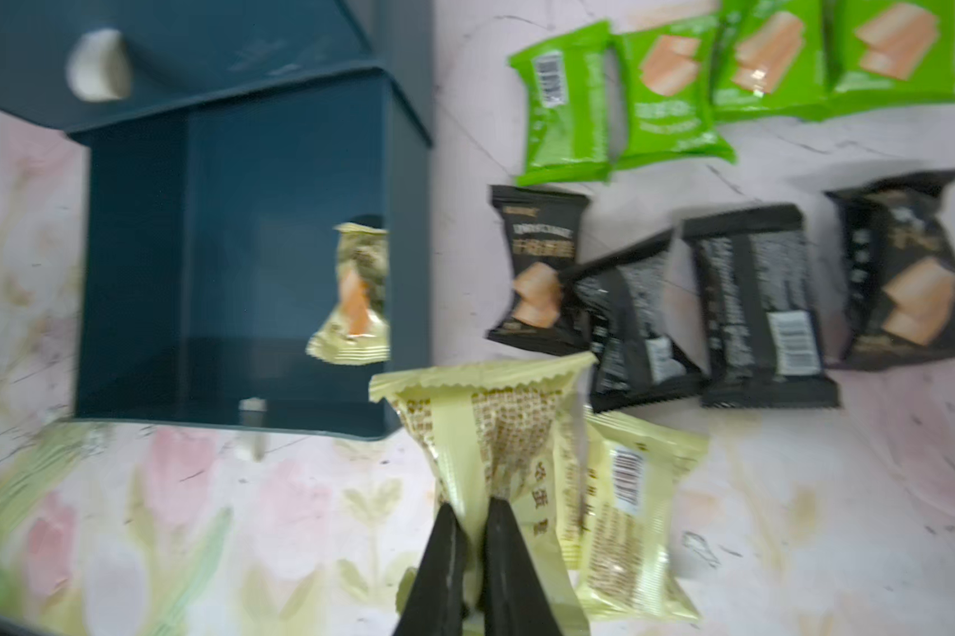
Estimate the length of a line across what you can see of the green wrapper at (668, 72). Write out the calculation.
Real span ≈ 6.8 cm
Edge pixels: (665, 23), (674, 158)
Span in pixels = √((674 − 665)² + (158 − 23)²) = 135 px
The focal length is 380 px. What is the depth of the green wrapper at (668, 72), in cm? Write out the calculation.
Distance = focal length × real span ÷ span in pixels = 380 × 6.8 ÷ 135 = 19.1 cm
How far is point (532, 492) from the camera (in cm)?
10.5
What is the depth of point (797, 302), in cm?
16.6
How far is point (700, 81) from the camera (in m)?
0.179
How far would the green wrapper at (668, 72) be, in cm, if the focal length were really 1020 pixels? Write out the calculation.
Distance = focal length × real span ÷ span in pixels = 1020 × 6.8 ÷ 135 = 51.4 cm
